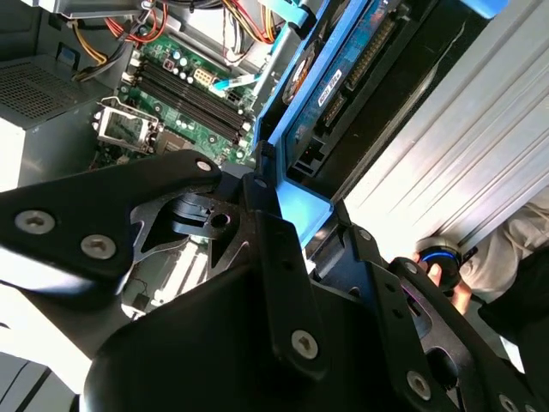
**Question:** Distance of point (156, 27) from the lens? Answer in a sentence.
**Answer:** The estimated depth of point (156, 27) from the camera is 36.6 centimetres.

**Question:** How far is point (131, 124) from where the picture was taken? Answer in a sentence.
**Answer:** The photo places point (131, 124) at a depth of 42.3 centimetres.

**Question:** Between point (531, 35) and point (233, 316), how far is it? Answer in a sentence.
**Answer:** From point (233, 316) to point (531, 35) it is 44.1 centimetres.

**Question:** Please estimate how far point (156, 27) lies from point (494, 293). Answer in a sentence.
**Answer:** The real-world distance between point (156, 27) and point (494, 293) is approximately 81.6 centimetres.

